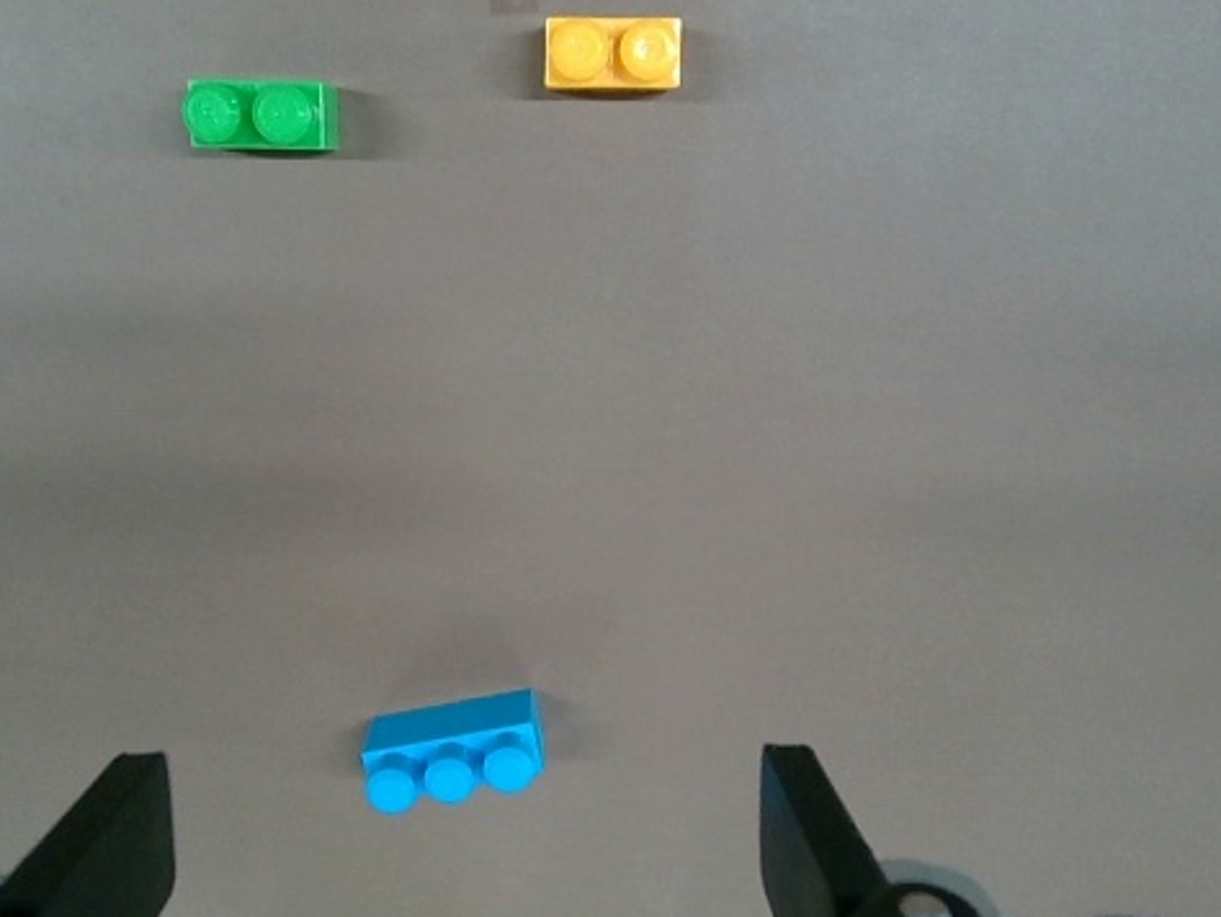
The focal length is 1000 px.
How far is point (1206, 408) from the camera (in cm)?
53.3
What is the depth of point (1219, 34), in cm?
49.0
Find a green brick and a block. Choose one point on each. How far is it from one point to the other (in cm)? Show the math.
Green brick: at (230, 114), depth: about 45.2 cm
Block: at (441, 750), depth: about 54.1 cm
Gap across the image: about 33.3 cm
Depth gap = 54.1 - 45.2 = 8.9 cm
Straight-line distance = sqrt(gap across the image^2 + depth gap^2) = sqrt(33.3^2 + 8.9^2) = 34.5 cm
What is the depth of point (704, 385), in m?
0.53
